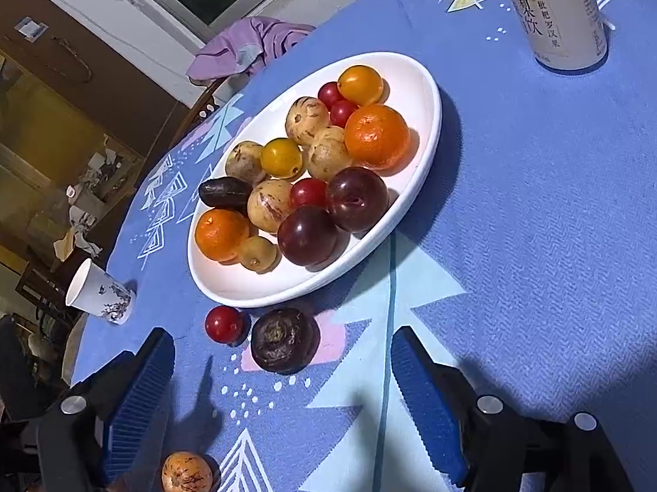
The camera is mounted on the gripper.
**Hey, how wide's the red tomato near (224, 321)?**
2.9 centimeters.

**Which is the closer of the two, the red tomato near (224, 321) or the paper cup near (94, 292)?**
The red tomato.

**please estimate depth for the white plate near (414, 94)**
25.3 centimeters.

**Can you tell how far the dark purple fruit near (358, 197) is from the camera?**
20.7 centimeters.

